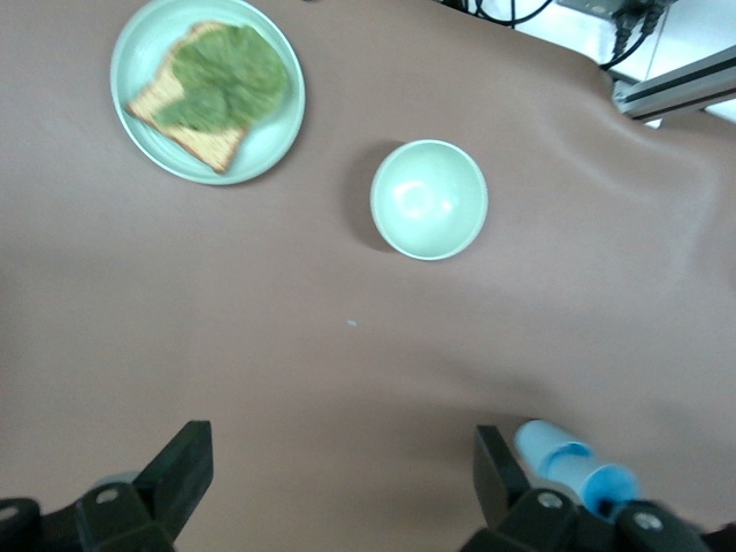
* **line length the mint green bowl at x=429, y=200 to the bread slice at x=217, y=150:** 9.9 inches.
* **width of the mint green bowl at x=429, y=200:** 5.6 inches.
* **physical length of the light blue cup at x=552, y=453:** 6.0 inches.
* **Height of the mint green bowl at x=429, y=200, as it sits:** 1.7 inches.
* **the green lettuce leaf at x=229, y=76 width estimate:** 4.5 inches.
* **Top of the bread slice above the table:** 1.2 inches.
